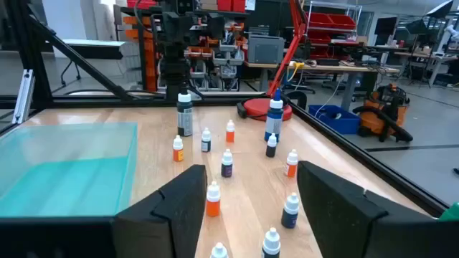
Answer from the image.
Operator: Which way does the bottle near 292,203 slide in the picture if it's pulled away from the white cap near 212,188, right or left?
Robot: Right.
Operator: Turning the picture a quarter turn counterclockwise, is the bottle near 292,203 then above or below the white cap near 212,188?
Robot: Above.
